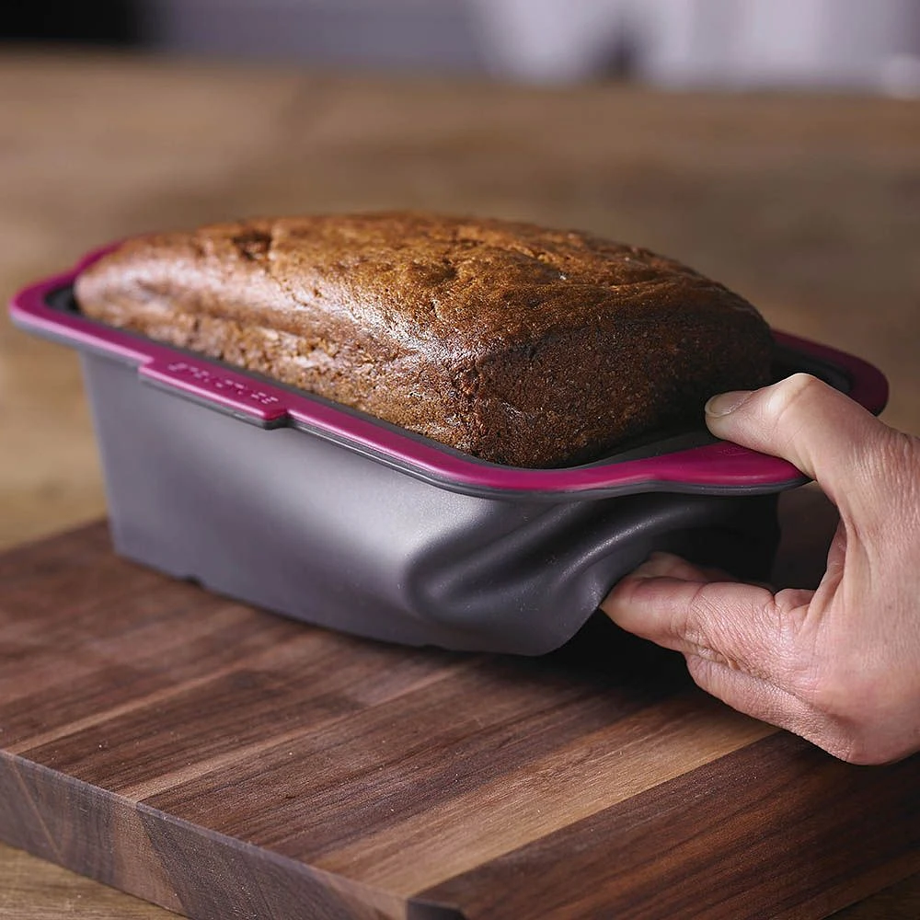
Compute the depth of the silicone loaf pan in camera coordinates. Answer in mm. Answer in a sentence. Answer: The distance from the camera to the silicone loaf pan is 673 millimetres.
